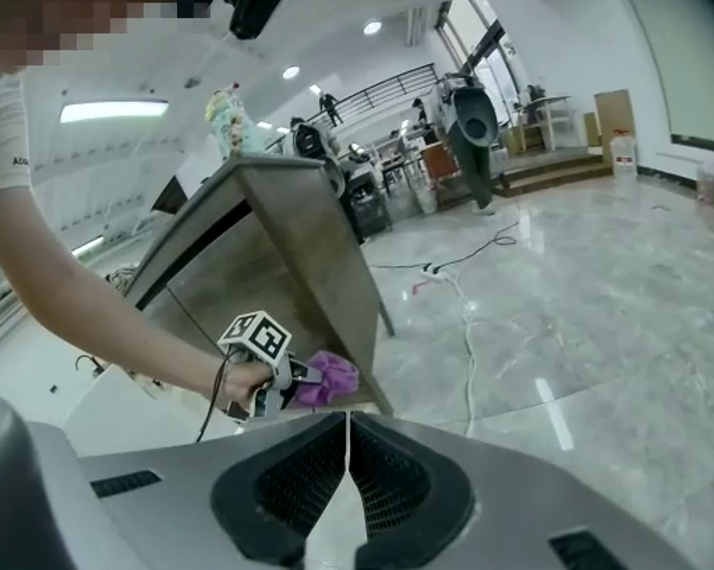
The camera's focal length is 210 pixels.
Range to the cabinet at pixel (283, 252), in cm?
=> Estimated at 34.7 cm.
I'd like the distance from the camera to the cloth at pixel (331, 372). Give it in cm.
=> Close to 39.2 cm.
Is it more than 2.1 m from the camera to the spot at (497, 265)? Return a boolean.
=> false
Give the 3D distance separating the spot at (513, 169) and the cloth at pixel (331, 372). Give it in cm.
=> roughly 307.3 cm
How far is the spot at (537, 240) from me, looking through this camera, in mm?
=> That's 1067 mm.
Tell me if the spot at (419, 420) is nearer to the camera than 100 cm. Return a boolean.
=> true
